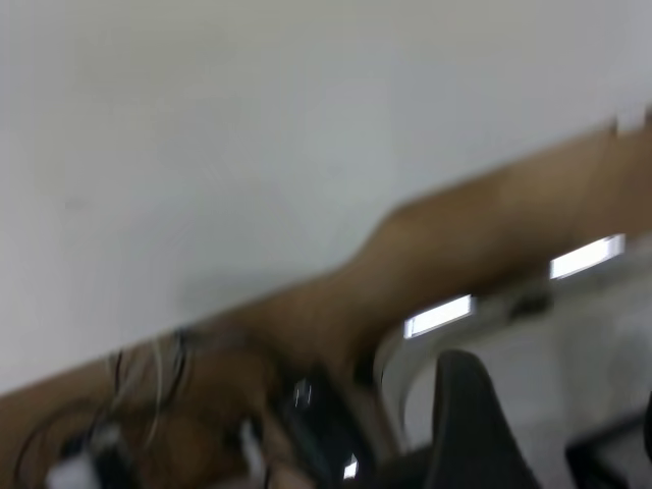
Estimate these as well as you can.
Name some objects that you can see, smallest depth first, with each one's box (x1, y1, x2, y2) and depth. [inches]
black cable: [13, 399, 99, 489]; 17.2 in
white cable: [144, 340, 163, 448]; 17.2 in
black cable: [161, 332, 187, 409]; 17.2 in
black cable: [183, 330, 304, 390]; 17.3 in
white cable: [239, 420, 267, 485]; 17.5 in

